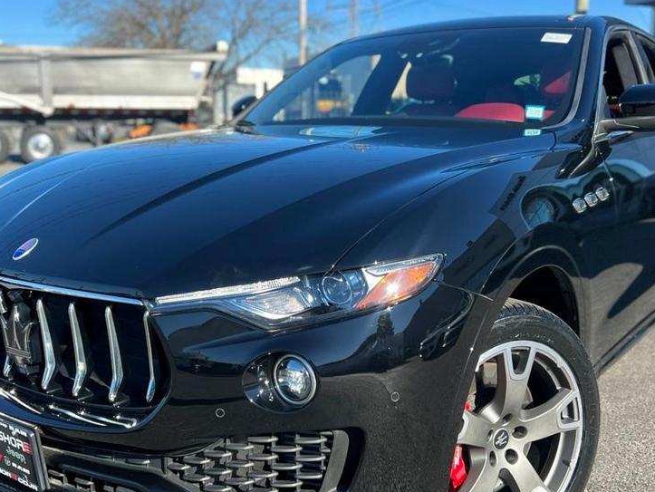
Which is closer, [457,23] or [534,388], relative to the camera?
[534,388]

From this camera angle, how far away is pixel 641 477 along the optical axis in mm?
2991

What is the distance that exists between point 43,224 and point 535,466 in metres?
1.71

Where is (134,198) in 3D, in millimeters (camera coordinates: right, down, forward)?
(-592, -144, 2427)

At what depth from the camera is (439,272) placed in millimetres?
2018

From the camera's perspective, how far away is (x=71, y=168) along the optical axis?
290 centimetres

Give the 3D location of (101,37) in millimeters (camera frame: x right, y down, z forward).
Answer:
(-10759, -9928, 37984)

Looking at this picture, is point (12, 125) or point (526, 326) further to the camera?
point (12, 125)

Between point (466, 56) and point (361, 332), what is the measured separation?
2.16 m

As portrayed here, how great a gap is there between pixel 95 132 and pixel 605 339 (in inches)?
722

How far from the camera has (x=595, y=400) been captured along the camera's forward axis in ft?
8.24

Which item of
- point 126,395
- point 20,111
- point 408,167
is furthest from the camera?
point 20,111

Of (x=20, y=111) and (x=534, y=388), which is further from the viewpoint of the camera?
(x=20, y=111)

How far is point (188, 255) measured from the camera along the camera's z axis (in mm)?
2042

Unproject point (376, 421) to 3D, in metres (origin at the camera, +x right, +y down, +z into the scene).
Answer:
(0.12, 0.43, 1.92)

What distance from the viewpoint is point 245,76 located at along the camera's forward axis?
39.5 m

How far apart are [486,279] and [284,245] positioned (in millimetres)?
552

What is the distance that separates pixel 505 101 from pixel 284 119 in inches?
43.9

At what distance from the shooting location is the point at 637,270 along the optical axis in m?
3.24

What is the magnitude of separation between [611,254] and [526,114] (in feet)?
2.21

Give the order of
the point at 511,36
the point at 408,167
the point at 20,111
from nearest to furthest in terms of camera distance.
1. the point at 408,167
2. the point at 511,36
3. the point at 20,111

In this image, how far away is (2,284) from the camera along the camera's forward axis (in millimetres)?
2214

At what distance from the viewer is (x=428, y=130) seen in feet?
10.2
